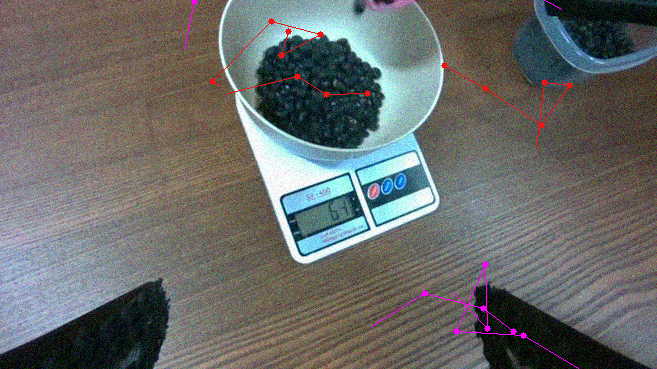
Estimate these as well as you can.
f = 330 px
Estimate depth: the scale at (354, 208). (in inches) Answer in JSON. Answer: {"answer_in": 11.8}
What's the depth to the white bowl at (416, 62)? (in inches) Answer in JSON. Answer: {"answer_in": 11.2}
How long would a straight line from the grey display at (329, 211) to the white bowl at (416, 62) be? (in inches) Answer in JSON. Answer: {"answer_in": 5.9}
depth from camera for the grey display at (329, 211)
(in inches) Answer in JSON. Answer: {"answer_in": 11.5}
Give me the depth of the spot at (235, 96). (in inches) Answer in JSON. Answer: {"answer_in": 12.9}
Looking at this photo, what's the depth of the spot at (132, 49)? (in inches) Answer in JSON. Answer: {"answer_in": 12.6}
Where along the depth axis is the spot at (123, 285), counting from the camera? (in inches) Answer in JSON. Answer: {"answer_in": 10.4}
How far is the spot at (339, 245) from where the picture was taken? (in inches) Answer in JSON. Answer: {"answer_in": 11.5}
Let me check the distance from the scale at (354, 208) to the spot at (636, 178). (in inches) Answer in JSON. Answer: {"answer_in": 14.4}
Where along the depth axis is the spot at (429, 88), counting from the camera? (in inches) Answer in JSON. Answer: {"answer_in": 10.2}
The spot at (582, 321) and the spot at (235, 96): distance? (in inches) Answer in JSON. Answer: {"answer_in": 16.4}
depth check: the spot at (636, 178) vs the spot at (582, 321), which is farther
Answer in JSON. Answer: {"answer": "spot at (636, 178)"}
